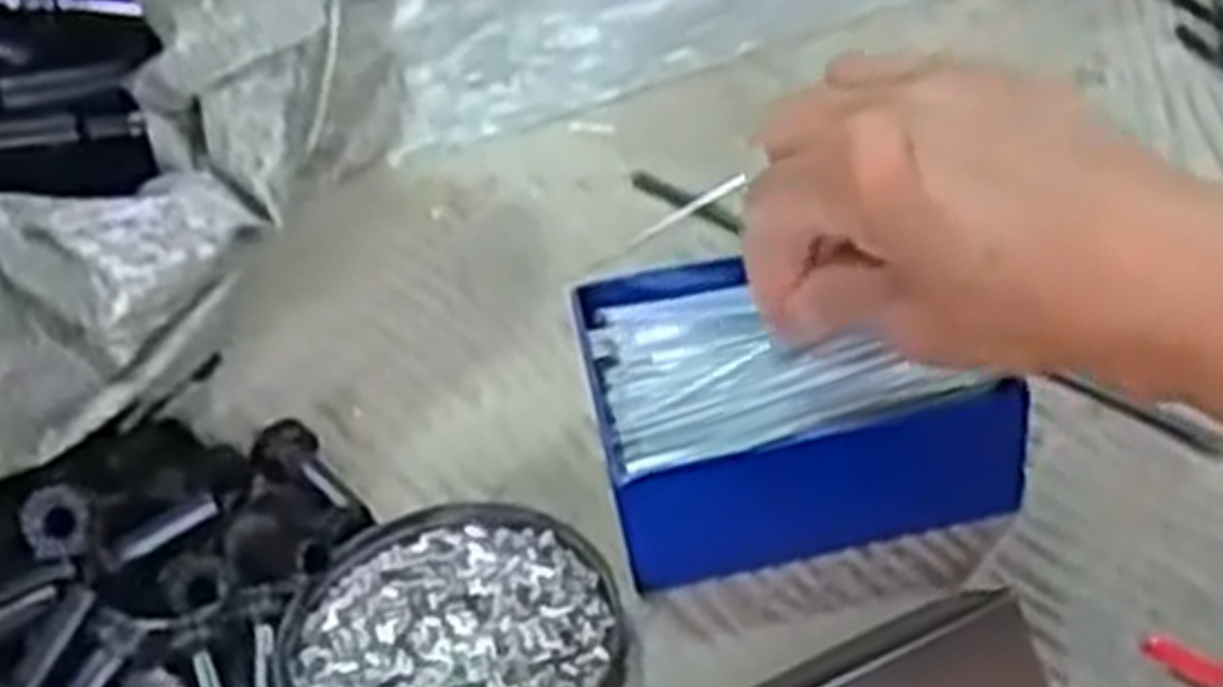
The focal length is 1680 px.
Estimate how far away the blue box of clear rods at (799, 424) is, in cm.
45.3
